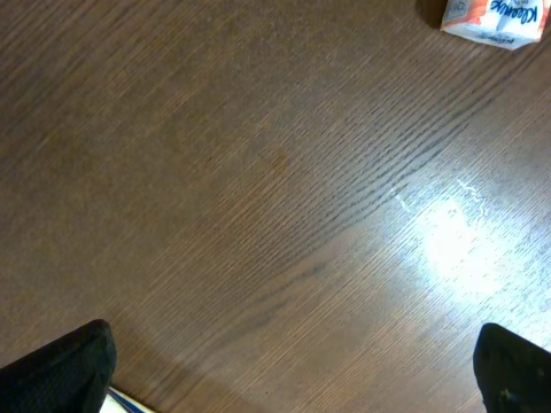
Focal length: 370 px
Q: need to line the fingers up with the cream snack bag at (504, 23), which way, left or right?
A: right
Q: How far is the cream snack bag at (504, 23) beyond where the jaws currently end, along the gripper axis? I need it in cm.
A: 15.6
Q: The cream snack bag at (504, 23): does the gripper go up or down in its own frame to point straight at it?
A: up
